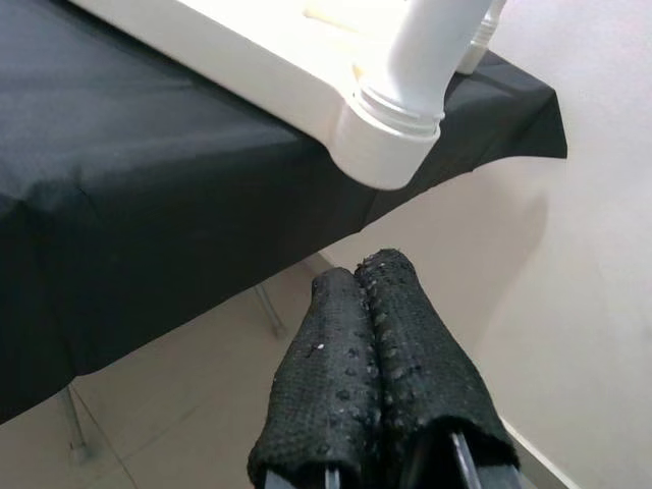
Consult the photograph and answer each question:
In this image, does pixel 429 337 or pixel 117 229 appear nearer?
pixel 429 337

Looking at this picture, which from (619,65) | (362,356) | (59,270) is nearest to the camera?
(362,356)

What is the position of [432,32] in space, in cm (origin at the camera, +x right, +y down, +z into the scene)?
(5.5, -11.1, 21.7)

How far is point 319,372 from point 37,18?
33.0 cm

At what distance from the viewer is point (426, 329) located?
67 mm

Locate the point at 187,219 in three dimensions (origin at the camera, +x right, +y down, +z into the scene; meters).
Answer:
(-0.074, -0.013, 0.221)

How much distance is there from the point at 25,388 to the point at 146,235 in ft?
0.312

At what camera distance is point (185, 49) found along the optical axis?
0.277m

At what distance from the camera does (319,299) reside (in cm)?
8.3

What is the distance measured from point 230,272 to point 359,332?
0.690ft

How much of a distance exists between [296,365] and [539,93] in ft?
2.028

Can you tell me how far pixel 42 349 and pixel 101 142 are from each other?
0.105m

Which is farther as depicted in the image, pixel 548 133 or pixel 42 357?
pixel 548 133

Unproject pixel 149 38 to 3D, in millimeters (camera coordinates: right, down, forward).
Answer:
(-123, -142, 286)

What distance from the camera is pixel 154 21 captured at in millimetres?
280

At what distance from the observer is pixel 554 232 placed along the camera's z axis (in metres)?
0.695

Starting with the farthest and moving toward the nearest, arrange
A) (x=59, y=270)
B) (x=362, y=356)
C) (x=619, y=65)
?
(x=619, y=65) > (x=59, y=270) > (x=362, y=356)

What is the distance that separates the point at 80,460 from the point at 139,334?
0.670 metres

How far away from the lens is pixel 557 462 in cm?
84.8

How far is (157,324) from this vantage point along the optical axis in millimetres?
246

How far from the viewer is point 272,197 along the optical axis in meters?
0.259

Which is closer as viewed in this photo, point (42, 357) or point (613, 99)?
point (42, 357)

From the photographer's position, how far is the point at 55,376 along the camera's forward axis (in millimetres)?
215
